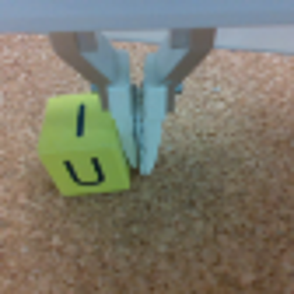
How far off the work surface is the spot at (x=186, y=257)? approximately 0.0 cm
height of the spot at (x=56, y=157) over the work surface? approximately 2.2 cm
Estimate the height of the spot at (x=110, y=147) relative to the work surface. approximately 2.6 cm
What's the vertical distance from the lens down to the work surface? approximately 15.6 cm
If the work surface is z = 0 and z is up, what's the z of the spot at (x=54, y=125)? approximately 2.7 cm
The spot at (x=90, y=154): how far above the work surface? approximately 2.3 cm
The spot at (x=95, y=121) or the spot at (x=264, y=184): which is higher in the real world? the spot at (x=95, y=121)
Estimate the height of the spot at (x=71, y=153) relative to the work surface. approximately 2.5 cm
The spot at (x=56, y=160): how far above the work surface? approximately 2.0 cm
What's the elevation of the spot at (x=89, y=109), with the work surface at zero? approximately 2.8 cm
